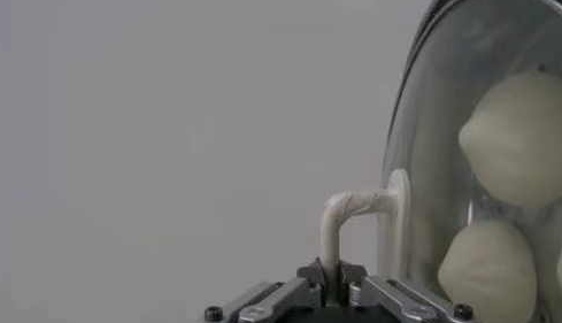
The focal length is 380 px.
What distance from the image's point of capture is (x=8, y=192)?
0.559 metres

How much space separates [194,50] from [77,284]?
1.257 feet

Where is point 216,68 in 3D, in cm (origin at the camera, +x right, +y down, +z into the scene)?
(-9.8, -14.3, 60.4)

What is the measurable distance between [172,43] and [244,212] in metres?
0.288

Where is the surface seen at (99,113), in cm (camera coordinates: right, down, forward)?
(-26.2, -6.9, 57.2)

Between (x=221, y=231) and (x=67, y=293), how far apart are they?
9.04 inches

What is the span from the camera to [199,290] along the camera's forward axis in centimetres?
53.0

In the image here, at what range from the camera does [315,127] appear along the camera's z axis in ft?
1.911

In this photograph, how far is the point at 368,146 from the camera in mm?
576

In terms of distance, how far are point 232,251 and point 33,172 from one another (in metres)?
0.304

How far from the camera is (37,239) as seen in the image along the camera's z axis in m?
0.548

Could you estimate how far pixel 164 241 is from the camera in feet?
1.779

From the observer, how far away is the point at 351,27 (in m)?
0.602

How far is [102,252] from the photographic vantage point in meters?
0.543
